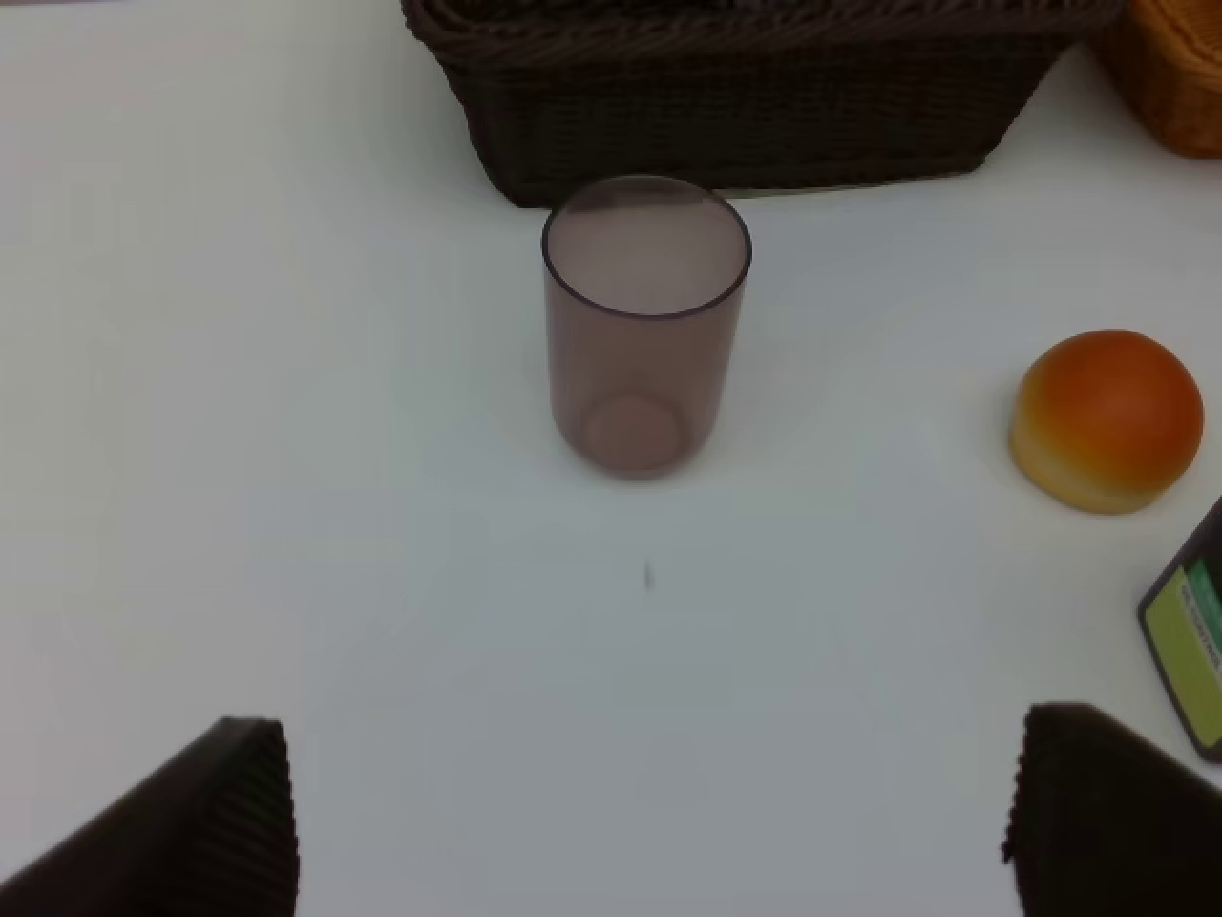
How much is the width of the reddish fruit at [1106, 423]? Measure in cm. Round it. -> It's about 7 centimetres across.
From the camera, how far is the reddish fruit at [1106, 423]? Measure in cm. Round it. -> I'd say 40 centimetres.
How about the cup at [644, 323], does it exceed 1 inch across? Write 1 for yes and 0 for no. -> 1
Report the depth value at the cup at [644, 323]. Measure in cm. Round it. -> The depth is 35 centimetres.
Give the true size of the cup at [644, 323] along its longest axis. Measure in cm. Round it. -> That's around 11 centimetres.
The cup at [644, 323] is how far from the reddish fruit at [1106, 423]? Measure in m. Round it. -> Roughly 0.17 metres.
